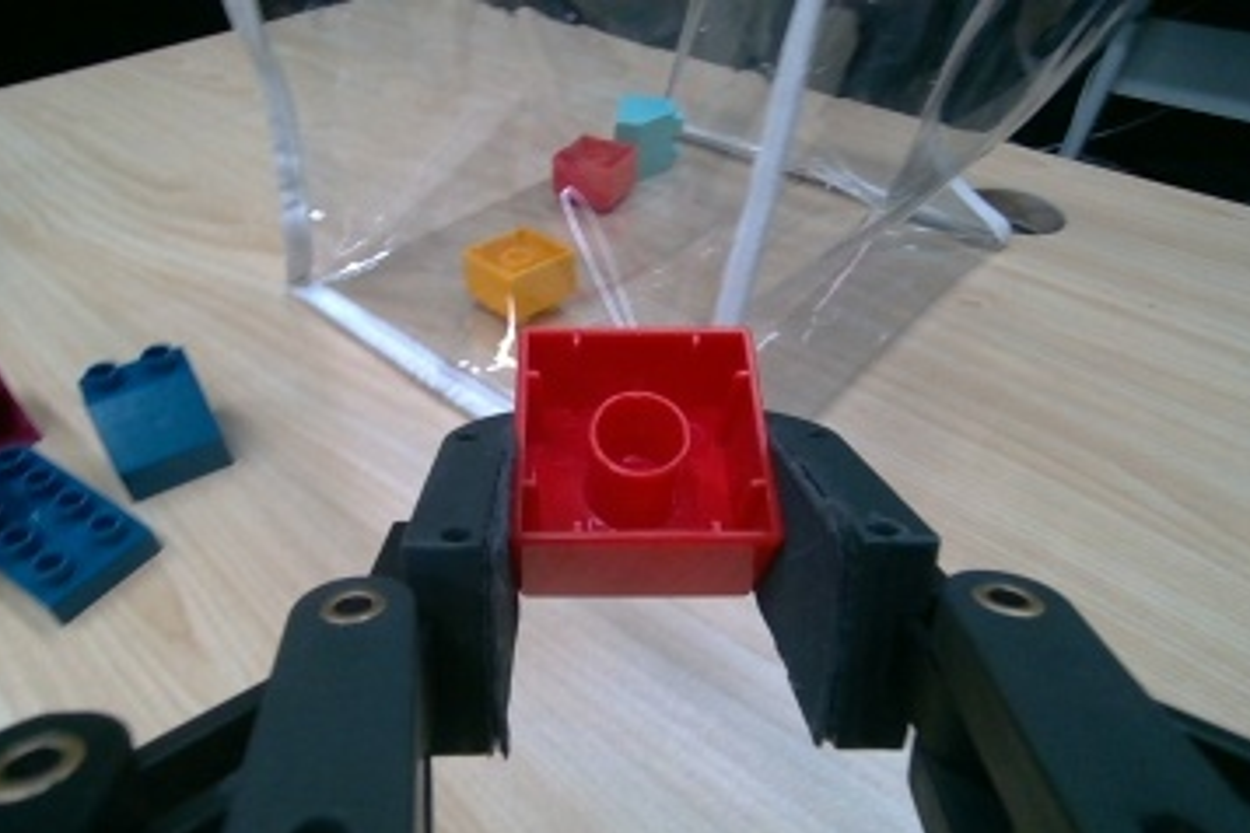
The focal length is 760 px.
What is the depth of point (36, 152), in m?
0.422
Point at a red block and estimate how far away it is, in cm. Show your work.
Pixel: (642, 495)
Opposite edges: (646, 330), (646, 593)
Apparent size = 593 − 330 = 263 px
Real size ≈ 3.4 cm
Distance = focal length × real size / apparent size = 760 × 3.4 / 263 = 9.8 cm
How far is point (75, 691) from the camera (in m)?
0.190
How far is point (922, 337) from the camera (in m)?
0.300
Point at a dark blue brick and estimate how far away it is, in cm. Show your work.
Pixel: (145, 393)
Opposite edges: (130, 366), (180, 482)
Apparent size = √((180 − 130)² + (482 − 366)²) = 126 px
Real size ≈ 3.9 cm
Distance = focal length × real size / apparent size = 760 × 3.9 / 126 = 23.5 cm
